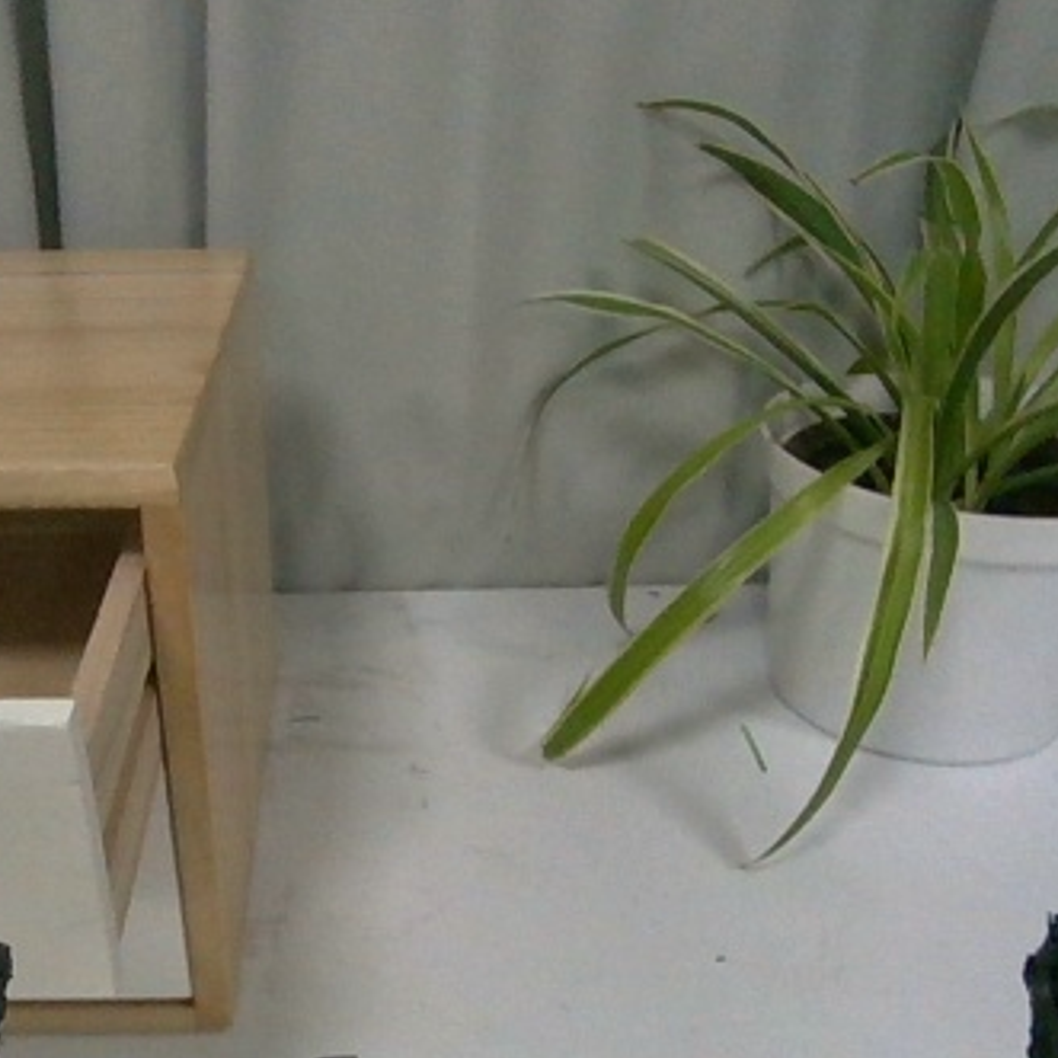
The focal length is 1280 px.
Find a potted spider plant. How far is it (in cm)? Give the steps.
Location: (976, 477)
Edges: (962, 760), (965, 127)
Size in the image = √((965 - 962)² + (760 - 127)²) = 633 px
Actual size ≈ 28.7 cm
Distance from the camera = focal length · actual size / size in the image = 1280 · 28.7 / 633 = 58.0 cm
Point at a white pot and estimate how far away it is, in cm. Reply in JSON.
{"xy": [1040, 589], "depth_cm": 51.5}
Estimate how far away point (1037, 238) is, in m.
0.564
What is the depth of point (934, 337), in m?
0.511
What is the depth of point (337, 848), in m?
0.529
